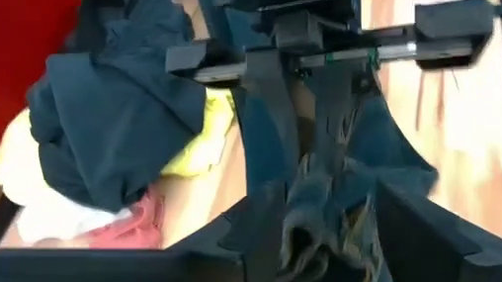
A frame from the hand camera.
1. Is the cloth seen at 118,112 on the left or right of the gripper as seen in the photo?
(1) right
(2) left
2
2. How much does the wrist need to advance for the fingertips to be even with the cloth seen at 118,112?
(1) 0.54 m
(2) 0.30 m
2
